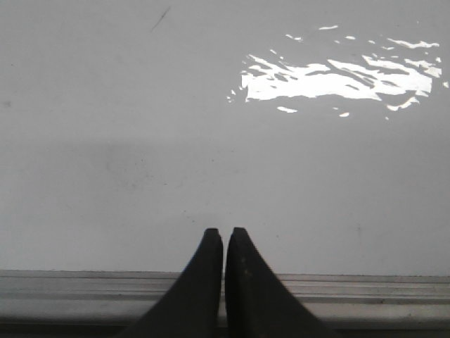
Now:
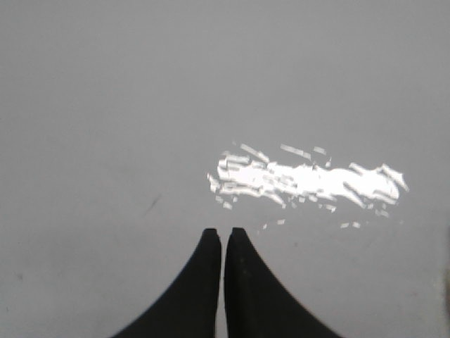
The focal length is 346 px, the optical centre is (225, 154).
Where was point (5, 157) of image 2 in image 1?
out of view
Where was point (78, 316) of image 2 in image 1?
[89, 155]
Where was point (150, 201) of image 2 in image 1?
[160, 21]
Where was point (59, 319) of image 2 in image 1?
[67, 159]
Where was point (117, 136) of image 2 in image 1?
out of view
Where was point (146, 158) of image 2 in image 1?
out of view
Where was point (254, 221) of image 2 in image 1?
[297, 37]
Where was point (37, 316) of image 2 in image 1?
[41, 158]
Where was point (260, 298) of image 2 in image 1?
on the gripper
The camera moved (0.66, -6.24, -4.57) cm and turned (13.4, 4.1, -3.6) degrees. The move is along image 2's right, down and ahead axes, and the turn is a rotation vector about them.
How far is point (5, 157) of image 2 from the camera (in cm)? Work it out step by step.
Match in image 1: out of view, so can't triangulate
Estimated depth ≈ 25.4 cm
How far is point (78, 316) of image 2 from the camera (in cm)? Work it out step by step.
Match in image 1: (89, 155)
Lens distortion: small
Without the rotation = (89, 155) rotated by (-13.4, -4.1, 3.6) degrees = (53, 229)
Disparity in y = 229 − 316 = -87 px
Pixels from centre = 229 − 154 = 75 px
Depth = (focal length × move down − pixels from centre × move ahead) / disparity = (346 × (-6.24) − 75 × (-4.57)) / (-87) = (-2159.04 − (-342.75)) / (-87) = -1816.29 / (-87) = 20.9 cm
